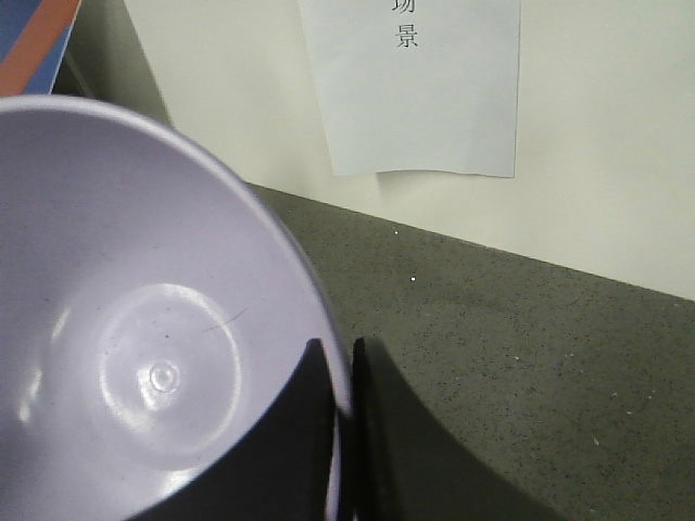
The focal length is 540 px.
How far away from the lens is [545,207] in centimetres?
55.8

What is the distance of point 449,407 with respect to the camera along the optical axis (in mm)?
499

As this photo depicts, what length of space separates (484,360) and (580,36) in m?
0.300

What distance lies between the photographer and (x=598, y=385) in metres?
0.483

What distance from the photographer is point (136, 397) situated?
15.9cm

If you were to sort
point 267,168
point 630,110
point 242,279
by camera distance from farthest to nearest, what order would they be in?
point 267,168
point 630,110
point 242,279

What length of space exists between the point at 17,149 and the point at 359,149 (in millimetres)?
478

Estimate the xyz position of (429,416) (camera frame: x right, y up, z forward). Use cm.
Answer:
(1.3, -2.8, 8.6)

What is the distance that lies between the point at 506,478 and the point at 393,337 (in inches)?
7.01

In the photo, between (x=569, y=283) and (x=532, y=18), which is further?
(x=569, y=283)

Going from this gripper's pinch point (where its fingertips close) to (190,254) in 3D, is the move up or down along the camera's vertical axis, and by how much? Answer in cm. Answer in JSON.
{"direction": "up", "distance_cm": 2.7}

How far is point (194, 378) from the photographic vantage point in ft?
0.510

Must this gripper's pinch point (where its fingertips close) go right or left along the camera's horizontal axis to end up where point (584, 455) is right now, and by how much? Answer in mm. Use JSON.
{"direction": "right", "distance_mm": 191}

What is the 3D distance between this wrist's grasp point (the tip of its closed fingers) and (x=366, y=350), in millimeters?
14

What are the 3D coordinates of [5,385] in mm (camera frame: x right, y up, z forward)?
(-99, -42, 157)

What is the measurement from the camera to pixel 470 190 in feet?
1.975

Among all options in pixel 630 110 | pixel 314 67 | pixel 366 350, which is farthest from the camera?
pixel 314 67

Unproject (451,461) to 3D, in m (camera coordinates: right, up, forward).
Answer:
(0.013, -0.029, 0.072)

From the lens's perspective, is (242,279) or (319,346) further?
(242,279)

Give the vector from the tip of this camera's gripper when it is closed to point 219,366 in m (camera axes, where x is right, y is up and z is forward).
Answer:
(-0.037, -0.006, 0.034)

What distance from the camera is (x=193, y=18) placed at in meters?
0.693

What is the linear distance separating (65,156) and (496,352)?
0.472m

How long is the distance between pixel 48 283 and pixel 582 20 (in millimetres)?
419

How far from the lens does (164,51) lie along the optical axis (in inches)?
30.66

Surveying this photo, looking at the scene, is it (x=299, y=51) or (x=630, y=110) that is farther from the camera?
(x=299, y=51)

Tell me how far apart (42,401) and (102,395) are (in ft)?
0.056

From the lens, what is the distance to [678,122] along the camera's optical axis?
42.7cm
